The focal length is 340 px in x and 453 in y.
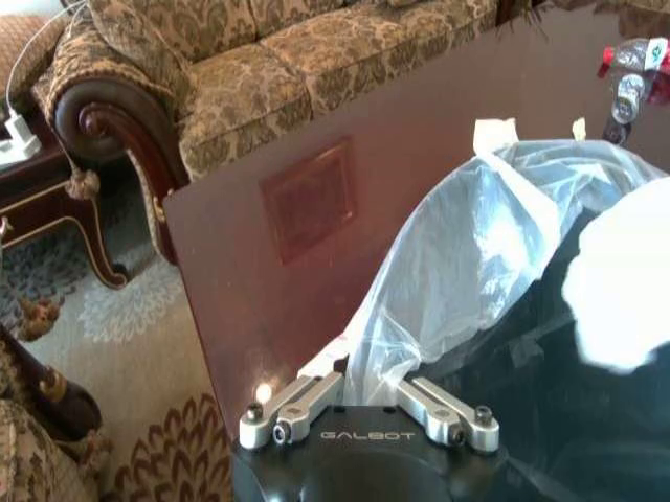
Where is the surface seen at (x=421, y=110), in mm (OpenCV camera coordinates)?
(244, -314, 1005)

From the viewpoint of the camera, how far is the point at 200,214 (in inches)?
33.42

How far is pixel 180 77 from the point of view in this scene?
1.328 m

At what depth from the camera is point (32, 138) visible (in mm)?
1131

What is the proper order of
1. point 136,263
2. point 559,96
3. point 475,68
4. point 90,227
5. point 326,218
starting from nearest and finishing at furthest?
point 326,218 → point 559,96 → point 475,68 → point 90,227 → point 136,263

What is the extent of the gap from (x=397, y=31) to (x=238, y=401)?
1437 mm

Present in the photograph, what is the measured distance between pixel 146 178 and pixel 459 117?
1092 millimetres

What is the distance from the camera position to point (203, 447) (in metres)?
1.055

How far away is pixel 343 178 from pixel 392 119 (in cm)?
25.2

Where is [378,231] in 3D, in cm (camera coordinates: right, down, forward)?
(8.5, -3.4, 72.8)

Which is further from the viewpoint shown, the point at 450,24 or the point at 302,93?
the point at 450,24

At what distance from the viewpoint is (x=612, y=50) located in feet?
3.313

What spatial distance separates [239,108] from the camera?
1.311 meters

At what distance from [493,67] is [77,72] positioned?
132.1 centimetres

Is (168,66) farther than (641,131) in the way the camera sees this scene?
Yes

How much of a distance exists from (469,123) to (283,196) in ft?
1.730

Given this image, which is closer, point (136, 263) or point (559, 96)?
point (559, 96)

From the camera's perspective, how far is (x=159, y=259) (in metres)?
1.538

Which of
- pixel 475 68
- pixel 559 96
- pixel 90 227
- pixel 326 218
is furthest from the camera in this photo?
pixel 90 227

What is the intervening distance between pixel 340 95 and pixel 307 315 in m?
1.011

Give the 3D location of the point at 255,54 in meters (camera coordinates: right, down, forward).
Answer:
(-0.389, -0.699, 1.607)

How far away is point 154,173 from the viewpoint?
1.257 metres

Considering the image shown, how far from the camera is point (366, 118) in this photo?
1.016m
